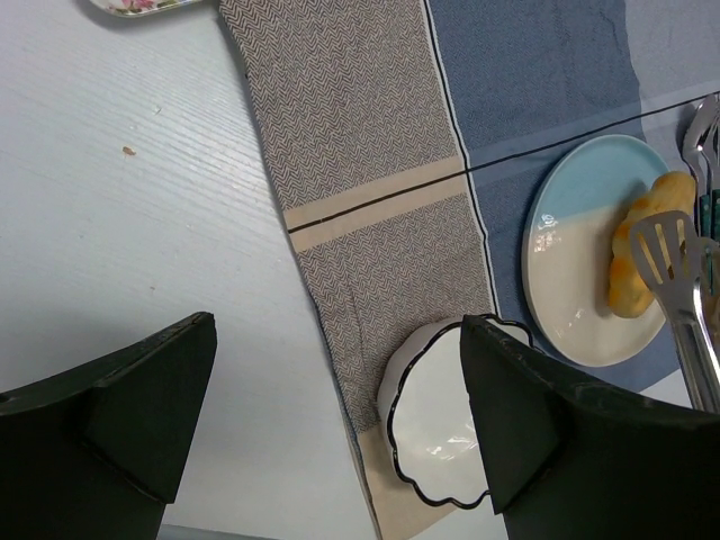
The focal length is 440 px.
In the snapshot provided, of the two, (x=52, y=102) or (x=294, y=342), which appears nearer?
(x=52, y=102)

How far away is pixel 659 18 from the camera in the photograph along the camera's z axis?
409mm

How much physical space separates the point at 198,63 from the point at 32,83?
86 mm

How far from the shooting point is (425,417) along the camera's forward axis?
13.29 inches

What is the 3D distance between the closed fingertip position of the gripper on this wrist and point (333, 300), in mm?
151

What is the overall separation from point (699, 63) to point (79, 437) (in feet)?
1.921

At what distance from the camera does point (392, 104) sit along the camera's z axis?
309mm

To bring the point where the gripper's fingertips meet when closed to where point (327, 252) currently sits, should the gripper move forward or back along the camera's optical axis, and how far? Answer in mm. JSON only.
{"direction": "forward", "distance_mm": 149}

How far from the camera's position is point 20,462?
62 mm

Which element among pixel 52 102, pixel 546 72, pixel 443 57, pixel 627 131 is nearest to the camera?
pixel 52 102

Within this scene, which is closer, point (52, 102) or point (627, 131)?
point (52, 102)

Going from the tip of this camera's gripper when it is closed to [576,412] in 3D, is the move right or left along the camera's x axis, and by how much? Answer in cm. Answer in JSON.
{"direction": "right", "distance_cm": 4.3}

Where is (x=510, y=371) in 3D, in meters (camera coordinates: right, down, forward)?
(0.037, 0.023, 0.103)

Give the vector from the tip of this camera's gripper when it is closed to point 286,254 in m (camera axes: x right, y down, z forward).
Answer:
(-0.037, -0.030, 0.141)

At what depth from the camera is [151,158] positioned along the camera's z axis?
0.254 metres

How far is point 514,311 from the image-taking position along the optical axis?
370 mm

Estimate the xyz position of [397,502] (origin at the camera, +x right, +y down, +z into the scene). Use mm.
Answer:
(36, 177, 340)

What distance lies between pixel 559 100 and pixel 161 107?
0.312m

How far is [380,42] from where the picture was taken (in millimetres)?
297

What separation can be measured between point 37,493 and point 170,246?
21.1 cm

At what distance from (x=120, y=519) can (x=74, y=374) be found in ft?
0.102

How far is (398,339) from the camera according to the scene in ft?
1.078

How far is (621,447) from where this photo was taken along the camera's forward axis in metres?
0.061

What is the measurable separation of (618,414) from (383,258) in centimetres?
25.2

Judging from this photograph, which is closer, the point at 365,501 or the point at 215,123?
the point at 215,123

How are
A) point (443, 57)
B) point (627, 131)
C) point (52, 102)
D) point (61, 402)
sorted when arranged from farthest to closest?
1. point (627, 131)
2. point (443, 57)
3. point (52, 102)
4. point (61, 402)

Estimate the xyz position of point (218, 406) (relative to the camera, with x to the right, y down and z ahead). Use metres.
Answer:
(-0.085, 0.085, 0.282)
